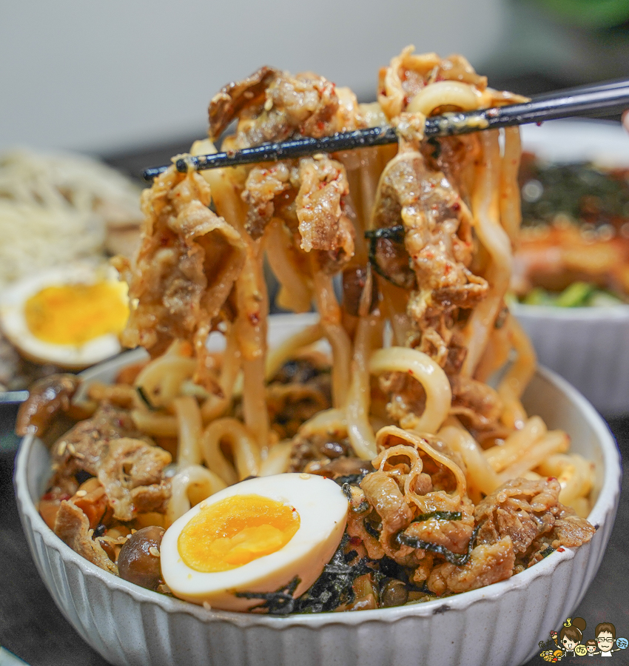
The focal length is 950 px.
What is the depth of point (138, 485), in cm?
30.6
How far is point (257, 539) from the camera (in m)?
0.255
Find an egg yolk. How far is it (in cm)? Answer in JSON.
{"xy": [236, 532], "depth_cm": 26.1}
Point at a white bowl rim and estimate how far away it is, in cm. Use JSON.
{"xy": [347, 617], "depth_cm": 25.0}
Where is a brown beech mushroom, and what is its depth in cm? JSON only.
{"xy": [142, 558], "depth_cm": 27.0}
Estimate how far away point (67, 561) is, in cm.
27.4
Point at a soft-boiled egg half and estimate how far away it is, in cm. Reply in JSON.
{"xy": [254, 540], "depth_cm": 25.5}
